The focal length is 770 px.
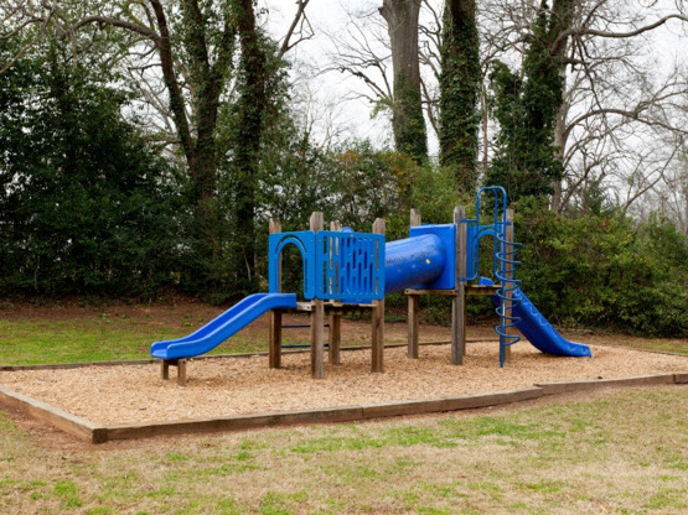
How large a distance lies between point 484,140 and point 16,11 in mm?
18420

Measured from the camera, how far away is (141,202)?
18207mm

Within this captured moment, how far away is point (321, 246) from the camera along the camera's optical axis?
928 centimetres

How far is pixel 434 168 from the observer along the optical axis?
19.3 m

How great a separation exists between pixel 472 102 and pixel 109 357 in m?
12.7

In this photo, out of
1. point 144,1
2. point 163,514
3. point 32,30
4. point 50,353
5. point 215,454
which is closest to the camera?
point 163,514

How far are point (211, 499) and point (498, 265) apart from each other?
29.5ft

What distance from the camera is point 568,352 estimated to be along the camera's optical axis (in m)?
11.9

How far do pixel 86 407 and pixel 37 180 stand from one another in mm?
11731

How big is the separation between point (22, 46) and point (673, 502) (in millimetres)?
16748

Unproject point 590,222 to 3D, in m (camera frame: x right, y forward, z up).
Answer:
(5.35, 16.74, 0.77)

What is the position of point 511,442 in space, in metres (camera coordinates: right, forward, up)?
(1.30, 5.99, -1.44)

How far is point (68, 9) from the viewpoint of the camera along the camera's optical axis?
59.2 feet

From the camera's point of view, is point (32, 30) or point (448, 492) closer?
point (448, 492)

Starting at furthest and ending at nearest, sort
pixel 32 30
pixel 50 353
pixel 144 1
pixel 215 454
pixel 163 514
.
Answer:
pixel 144 1, pixel 32 30, pixel 50 353, pixel 215 454, pixel 163 514

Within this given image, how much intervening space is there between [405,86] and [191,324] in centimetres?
1056

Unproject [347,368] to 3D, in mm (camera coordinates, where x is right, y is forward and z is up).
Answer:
(50, 10320, -1478)

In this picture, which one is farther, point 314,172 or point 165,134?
point 165,134

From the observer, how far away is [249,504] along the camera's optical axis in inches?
169

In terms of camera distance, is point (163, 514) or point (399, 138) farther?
point (399, 138)

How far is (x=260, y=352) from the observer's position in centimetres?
1171

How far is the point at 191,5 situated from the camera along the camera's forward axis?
65.4 ft

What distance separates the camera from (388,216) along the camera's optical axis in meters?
17.8
